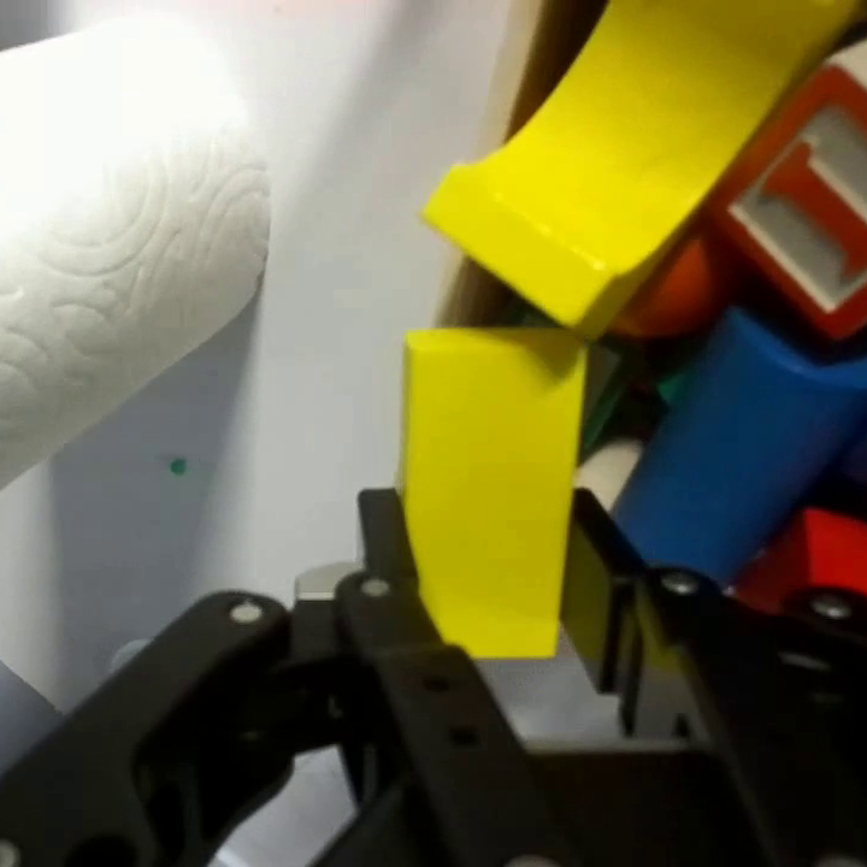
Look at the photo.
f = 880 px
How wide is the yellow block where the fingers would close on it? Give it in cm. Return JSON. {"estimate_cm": 3.1}
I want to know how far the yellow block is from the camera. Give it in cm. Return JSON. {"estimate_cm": 16.1}
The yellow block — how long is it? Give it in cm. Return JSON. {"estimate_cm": 6.4}
